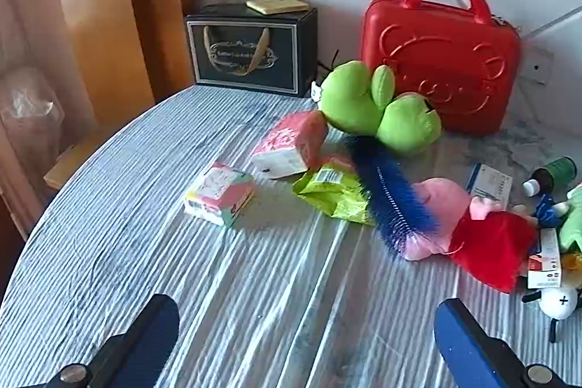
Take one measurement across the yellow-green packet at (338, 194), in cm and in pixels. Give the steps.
Physical size ≈ 7.1 cm
Endpoints: (325, 215), (354, 171)
Size in pixels = √((354 − 325)² + (215 − 171)²) = 53 px
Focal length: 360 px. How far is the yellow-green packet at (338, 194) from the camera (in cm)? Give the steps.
Depth = focal length × physical size / size in pixels = 360 × 7.1 / 53 = 48.2 cm
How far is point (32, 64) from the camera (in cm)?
114.3
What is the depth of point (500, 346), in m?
0.077
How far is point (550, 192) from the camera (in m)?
0.496
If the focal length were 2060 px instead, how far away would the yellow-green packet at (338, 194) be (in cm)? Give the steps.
Depth = focal length × physical size / size in pixels = 2060 × 7.1 / 53 = 276.0 cm
